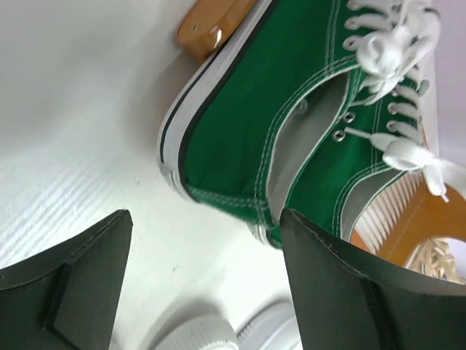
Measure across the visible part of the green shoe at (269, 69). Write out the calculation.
True size ≈ 8.0 cm
Edge pixels: (232, 36), (336, 129)
Apparent size = √((336 - 232)² + (129 - 36)²) = 140 px
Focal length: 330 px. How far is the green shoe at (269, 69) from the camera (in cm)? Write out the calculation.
Depth = focal length × true size / apparent size = 330 × 8.0 / 140 = 18.9 cm
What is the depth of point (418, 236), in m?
0.498
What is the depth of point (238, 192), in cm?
17.0
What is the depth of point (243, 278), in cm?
32.6
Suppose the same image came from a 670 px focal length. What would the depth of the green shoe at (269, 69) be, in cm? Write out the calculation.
Depth = focal length × true size / apparent size = 670 × 8.0 / 140 = 38.3 cm
